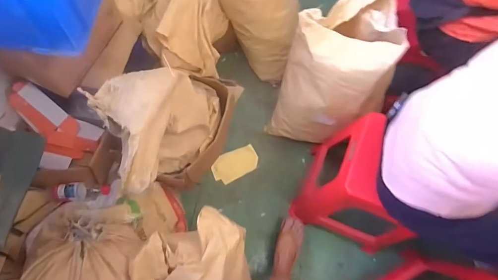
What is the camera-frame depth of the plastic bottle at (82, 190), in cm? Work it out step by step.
Opposite edges: (53, 192), (110, 189)
True size parallel to the image plane ~ 20.1 cm
Size in pixels = sqrt((110 - 53)**2 + (192 - 189)**2) = 57 px
Focal length ~ 320 px
Depth = focal length * true size / size in pixels = 320 * 20.1 / 57 = 112.8 cm
